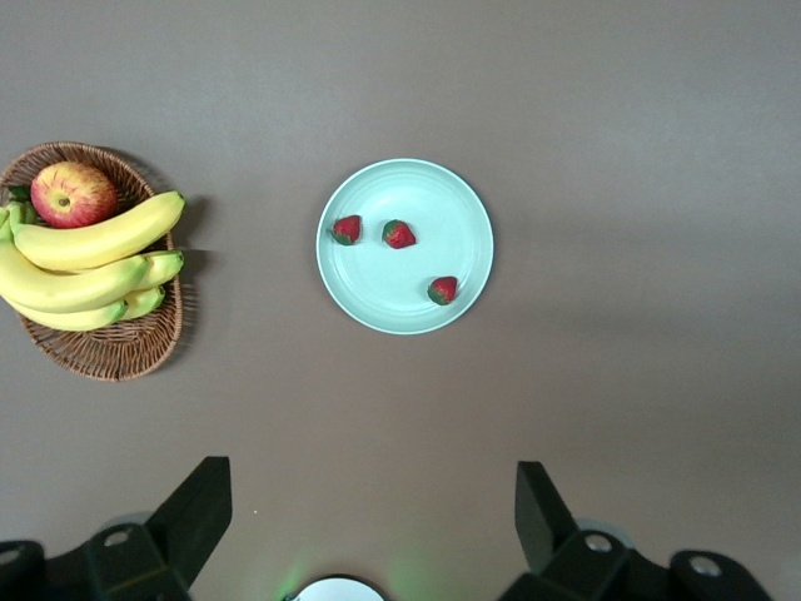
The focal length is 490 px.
**Question:** Range to the pale mint plate at (x=379, y=282)? Roughly is fine.
**Answer:** about 23 in

**Question:** Going 9 in along the direction the fingers point: short of the red strawberry at (x=398, y=237) still?
**Answer:** yes

**Question:** Horizontal and vertical move so the jaws point at the red strawberry at (x=398, y=237)? Roughly is fine.
**Answer:** 0 in to the right; 4 in up

